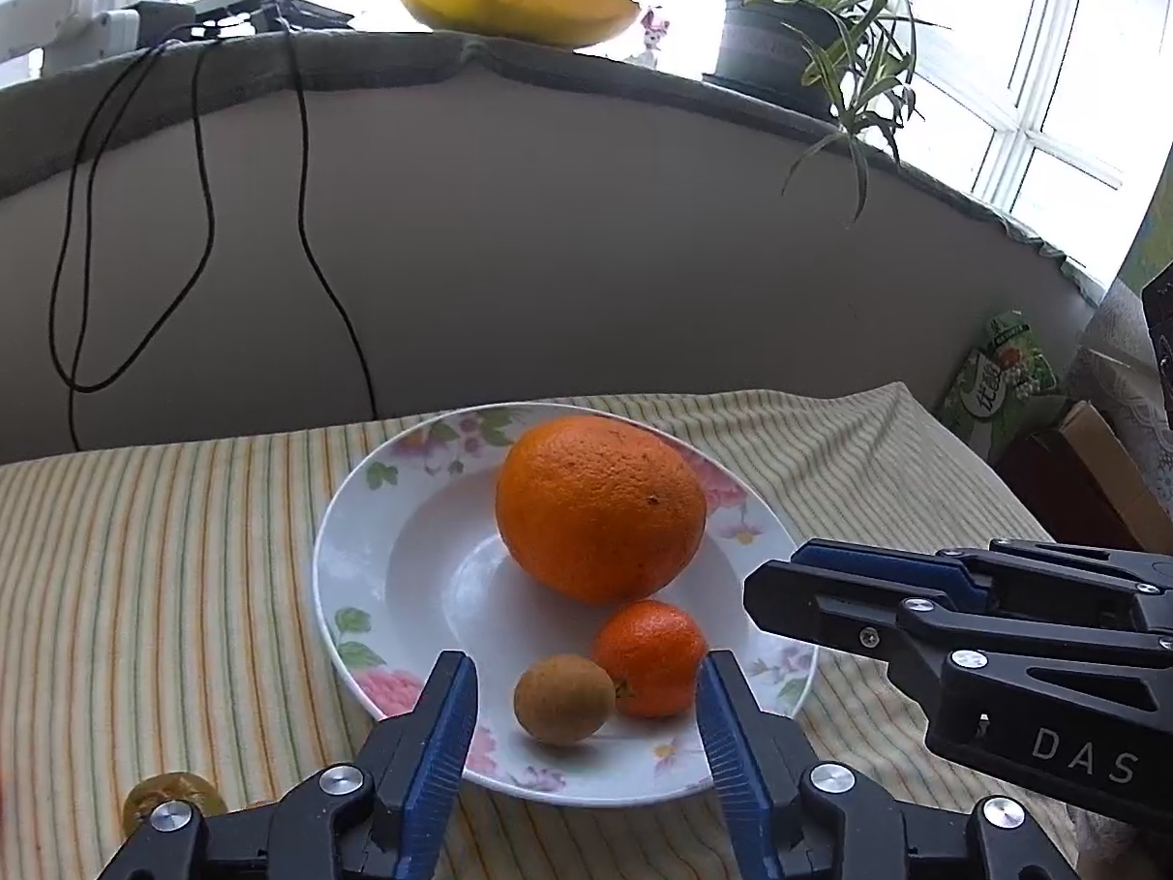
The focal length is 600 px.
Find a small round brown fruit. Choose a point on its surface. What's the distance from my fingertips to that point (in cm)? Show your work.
Where the fingertips would meet: at (585, 669), depth ≈ 13.1 cm
Small round brown fruit: at (562, 697), depth ≈ 15.2 cm
Ahead = object depth - fingertip depth = 15.2 - 13.1 = 2.1 cm
Right of the fingertips ≈ -0.6 cm
Down from the fingertips ≈ 1.3 cm
Straight-line distance = sqrt(ahead^2 + right^2 + down^2) = sqrt(2.1^2 + (-0.6)^2 + 1.3^2) = 2.5 cm
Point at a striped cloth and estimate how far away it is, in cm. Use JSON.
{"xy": [111, 614], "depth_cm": 17.1}
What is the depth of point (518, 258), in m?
0.402
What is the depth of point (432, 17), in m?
0.304
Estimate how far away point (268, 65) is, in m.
0.237
